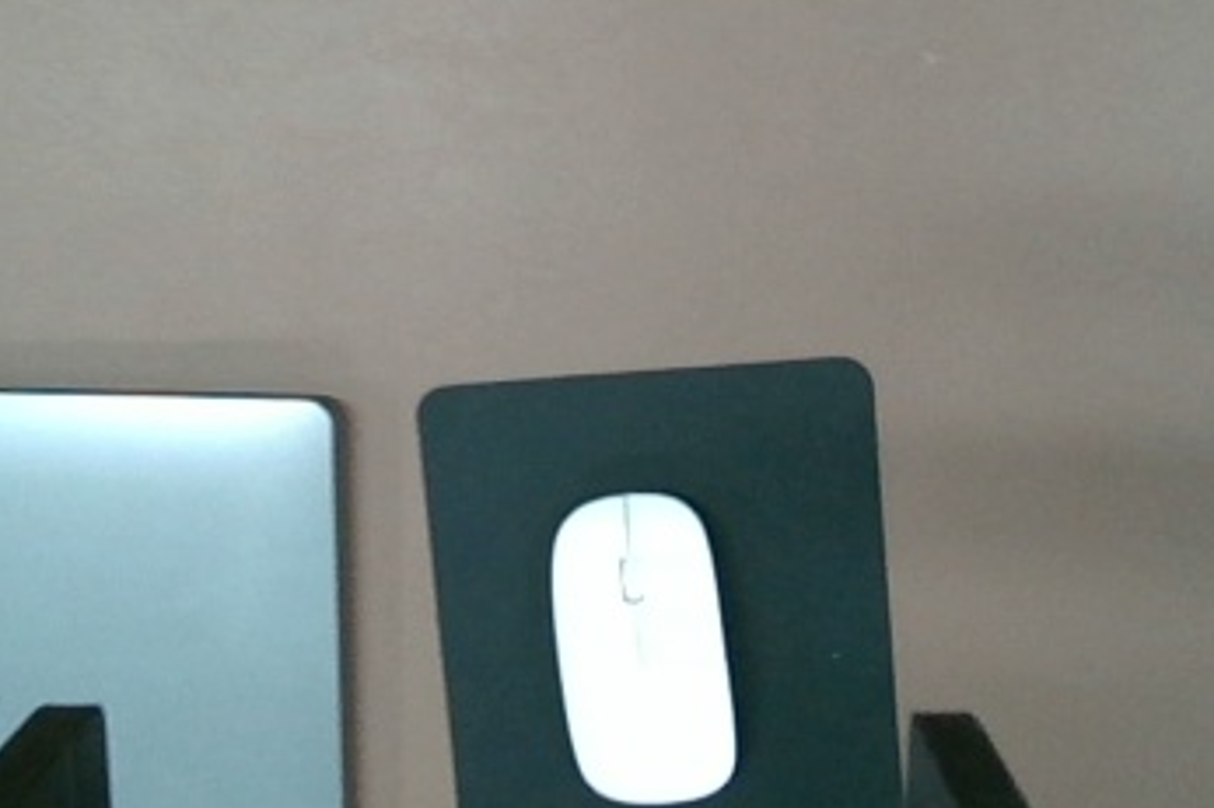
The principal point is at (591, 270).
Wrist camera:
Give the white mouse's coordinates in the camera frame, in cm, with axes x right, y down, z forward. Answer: (1.4, 10.1, 47.0)
